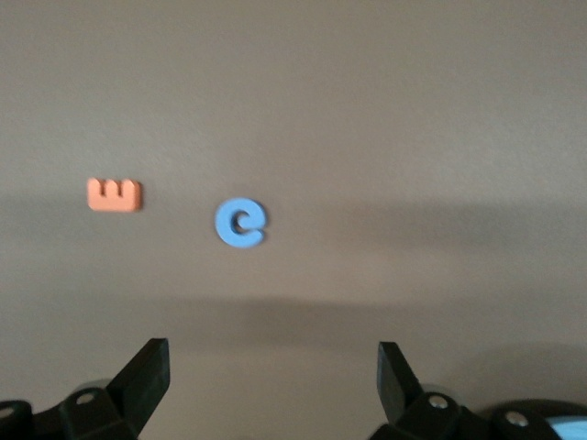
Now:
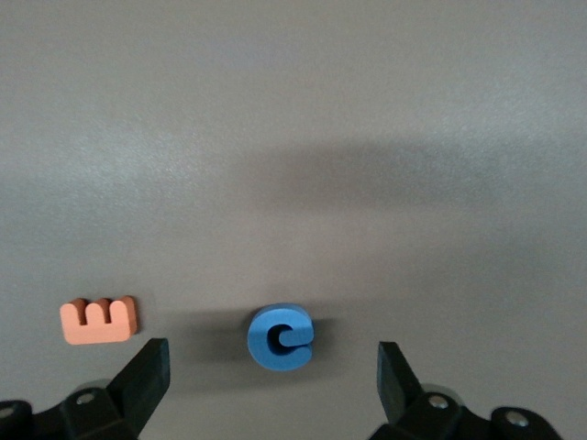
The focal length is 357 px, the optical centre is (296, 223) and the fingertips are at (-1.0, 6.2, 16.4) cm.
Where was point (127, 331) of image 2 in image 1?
[133, 206]
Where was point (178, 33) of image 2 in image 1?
out of view
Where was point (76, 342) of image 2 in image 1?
[97, 208]
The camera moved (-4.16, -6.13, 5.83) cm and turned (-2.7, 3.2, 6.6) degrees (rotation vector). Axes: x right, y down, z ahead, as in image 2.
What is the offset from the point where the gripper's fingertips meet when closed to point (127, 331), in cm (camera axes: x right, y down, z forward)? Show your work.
In image 1: (133, 206)
Lens distortion: small
Corrected for the turn = (133, 206) rotated by (2.7, -3.2, -6.6) degrees = (106, 209)
Shift in y = 209 - 331 = -122 px
Pixels from centre = 209 - 223 = -14 px
Depth = (focal length * move down - pixels from centre * move ahead) / shift = (357 * (-6.13) - (-14) * 5.83) / (-122) = (-2188.41 - (-81.62)) / (-122) = -2106.79 / (-122) = 17.3 cm
Right of the camera = (x - centre x) * depth / focal length = (127 - 296) * 17.3 / 357 = -8.2 cm
Down from the camera = (y - centre y) * depth / focal length = (331 - 223) * 17.3 / 357 = 5.2 cm
Offset = (right, down, depth) - fingertips = (-8.2, 5.2, 17.3) - (-1.0, 6.2, 16.4) = (-7.2, -1.0, 0.9) cm
Would the fingertips close on that exact spot? no
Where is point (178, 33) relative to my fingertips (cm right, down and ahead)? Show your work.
In image 1: out of view, so can't triangulate
Depth by eye: about 15.5 cm
Right of the camera: about -5.2 cm
Down from the camera: about -8.4 cm
Offset = (right, down, depth) - fingertips = (-5.2, -8.4, 15.5) - (-1.0, 6.2, 16.4) = (-4.2, -14.6, -0.9) cm
Would the fingertips close on that exact spot? no
